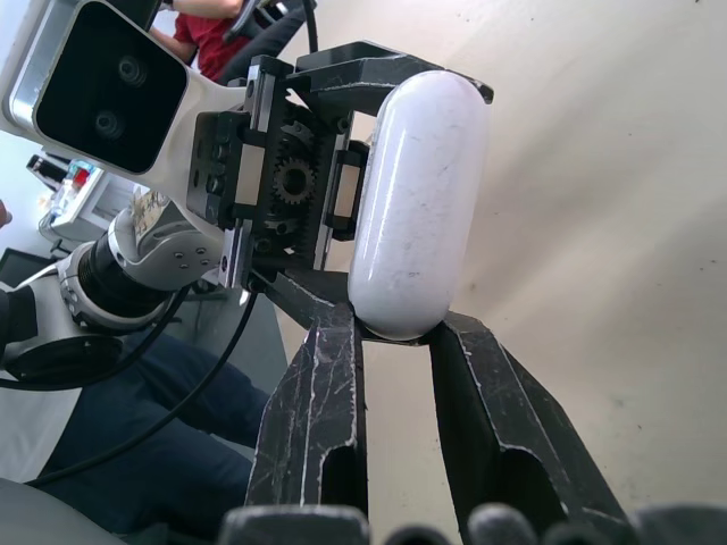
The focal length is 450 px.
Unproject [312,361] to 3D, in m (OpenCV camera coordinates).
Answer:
(-0.008, 0.014, 0.070)

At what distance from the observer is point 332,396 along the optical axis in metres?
0.064

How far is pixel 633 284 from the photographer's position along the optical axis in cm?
13.3

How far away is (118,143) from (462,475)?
0.445ft

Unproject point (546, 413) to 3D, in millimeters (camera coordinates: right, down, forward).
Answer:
(27, 21, 65)

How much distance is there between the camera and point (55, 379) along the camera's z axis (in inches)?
10.73

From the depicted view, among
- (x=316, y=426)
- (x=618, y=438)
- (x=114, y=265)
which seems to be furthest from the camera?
(x=114, y=265)

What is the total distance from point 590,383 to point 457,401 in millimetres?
79

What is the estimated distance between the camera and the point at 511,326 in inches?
6.21

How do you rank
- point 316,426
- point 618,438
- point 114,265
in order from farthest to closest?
point 114,265
point 618,438
point 316,426

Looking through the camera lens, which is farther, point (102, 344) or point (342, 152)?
point (102, 344)

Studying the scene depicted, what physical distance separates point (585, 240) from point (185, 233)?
193mm

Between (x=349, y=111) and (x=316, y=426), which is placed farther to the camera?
(x=349, y=111)

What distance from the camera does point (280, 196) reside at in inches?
5.89

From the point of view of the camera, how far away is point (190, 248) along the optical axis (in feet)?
0.811

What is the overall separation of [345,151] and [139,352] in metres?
0.221

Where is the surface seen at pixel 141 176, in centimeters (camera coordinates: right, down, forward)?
(-7.7, -3.4, 15.2)

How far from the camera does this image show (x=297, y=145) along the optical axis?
0.150m

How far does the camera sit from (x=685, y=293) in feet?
0.400

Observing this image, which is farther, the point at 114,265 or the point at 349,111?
the point at 114,265

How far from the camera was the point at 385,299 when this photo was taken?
0.081 m

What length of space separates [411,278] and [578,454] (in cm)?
3.7
